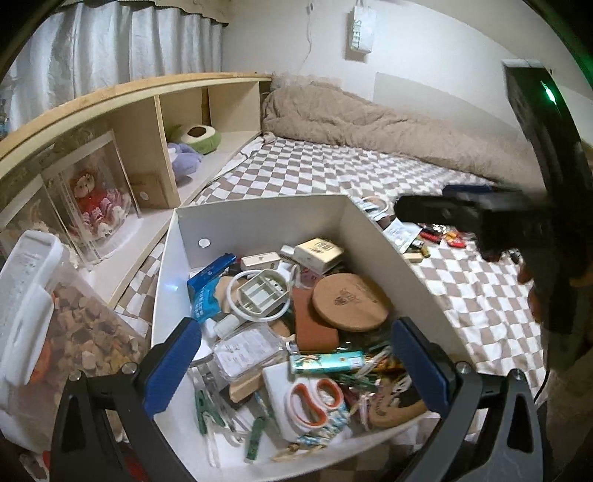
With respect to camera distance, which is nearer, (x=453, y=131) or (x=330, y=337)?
(x=330, y=337)

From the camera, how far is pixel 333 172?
70.3 cm

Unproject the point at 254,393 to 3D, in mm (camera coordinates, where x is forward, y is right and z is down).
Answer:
(202, -41, 144)

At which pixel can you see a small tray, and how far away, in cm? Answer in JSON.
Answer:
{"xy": [259, 294], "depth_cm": 28.4}

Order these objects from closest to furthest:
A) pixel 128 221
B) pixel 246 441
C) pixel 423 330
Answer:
1. pixel 246 441
2. pixel 423 330
3. pixel 128 221

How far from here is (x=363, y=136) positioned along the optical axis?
0.92 metres

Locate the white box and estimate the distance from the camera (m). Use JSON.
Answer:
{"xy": [259, 218], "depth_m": 0.334}

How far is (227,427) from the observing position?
0.18 m

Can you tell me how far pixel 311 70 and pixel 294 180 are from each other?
0.88 m

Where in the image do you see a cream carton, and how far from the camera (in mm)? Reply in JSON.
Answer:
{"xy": [321, 252], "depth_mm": 331}

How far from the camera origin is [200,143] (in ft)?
2.07

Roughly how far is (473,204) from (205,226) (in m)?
0.32

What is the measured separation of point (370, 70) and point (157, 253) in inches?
52.81

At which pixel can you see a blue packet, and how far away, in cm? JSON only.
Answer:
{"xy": [208, 285], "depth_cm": 28.9}

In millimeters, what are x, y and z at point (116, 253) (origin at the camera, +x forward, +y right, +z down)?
(338, -341, -2)

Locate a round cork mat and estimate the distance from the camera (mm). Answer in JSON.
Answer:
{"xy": [350, 302], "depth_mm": 266}

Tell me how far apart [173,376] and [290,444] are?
0.592 ft

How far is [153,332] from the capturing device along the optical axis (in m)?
0.15

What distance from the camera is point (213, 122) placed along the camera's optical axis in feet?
3.02

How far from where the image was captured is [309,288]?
30.4cm

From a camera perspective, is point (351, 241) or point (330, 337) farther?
point (351, 241)

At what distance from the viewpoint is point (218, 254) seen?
35.0 centimetres
